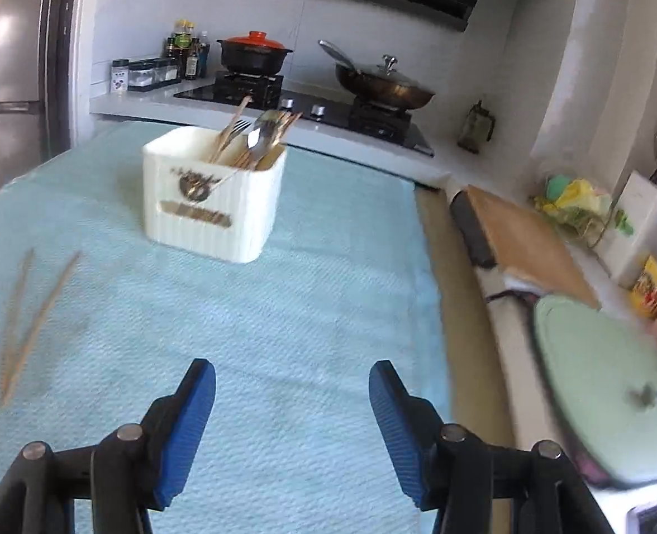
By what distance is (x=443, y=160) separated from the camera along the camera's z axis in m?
0.865

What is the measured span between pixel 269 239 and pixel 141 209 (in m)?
0.204

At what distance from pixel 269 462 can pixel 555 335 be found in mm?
330

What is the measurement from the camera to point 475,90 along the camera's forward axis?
1.109 meters

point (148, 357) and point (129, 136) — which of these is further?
point (129, 136)

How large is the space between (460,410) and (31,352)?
1.426 feet

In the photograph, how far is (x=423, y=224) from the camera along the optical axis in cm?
64.0

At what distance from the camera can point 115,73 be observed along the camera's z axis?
29.10 inches

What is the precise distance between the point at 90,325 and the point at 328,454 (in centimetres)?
25.5

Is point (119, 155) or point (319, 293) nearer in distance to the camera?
point (319, 293)

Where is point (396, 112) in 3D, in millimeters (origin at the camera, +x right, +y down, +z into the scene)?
(210, -456, 935)

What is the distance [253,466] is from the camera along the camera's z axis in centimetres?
22.6

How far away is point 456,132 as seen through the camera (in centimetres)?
121.3

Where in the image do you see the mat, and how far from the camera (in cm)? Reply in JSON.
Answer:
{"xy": [324, 279], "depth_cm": 43.1}

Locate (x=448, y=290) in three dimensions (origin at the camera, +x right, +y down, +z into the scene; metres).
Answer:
(0.176, 0.034, 0.483)

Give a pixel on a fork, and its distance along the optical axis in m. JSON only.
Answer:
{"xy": [239, 128], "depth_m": 0.438}

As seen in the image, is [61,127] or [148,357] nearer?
[148,357]

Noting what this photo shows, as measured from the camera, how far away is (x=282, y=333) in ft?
1.131

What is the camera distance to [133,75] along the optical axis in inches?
31.35
